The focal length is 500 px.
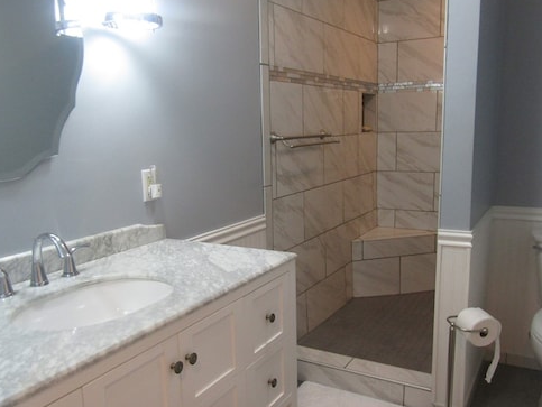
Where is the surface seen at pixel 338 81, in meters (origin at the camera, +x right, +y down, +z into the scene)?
(0.45, -0.81, 3.35)

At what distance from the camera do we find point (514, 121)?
2.65 m

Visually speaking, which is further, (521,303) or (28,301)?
(521,303)

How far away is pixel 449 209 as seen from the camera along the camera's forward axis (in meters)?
2.13

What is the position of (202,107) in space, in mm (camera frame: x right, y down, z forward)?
(-277, -390, 2040)

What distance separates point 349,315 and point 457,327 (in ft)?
4.57

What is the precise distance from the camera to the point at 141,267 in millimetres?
1479

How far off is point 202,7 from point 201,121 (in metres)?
0.45

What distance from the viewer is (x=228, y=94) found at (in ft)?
7.23

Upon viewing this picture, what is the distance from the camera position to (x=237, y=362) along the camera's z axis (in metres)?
1.33

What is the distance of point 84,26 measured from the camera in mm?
1523

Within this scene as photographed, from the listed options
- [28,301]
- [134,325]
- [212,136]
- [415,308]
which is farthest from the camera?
[415,308]

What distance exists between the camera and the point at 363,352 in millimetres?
2814

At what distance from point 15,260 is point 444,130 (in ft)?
5.48

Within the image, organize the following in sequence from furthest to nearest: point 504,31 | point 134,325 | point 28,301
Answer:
point 504,31 → point 28,301 → point 134,325

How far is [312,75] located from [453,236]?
136cm

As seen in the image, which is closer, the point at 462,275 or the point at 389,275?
the point at 462,275

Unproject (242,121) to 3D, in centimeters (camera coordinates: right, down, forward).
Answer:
(-13, -38, 231)

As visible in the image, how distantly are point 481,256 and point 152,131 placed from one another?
1.68m

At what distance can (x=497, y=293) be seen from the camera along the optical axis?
9.02ft

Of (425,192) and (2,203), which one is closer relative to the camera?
(2,203)

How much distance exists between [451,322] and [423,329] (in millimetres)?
1092

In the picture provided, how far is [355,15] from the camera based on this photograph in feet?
11.7
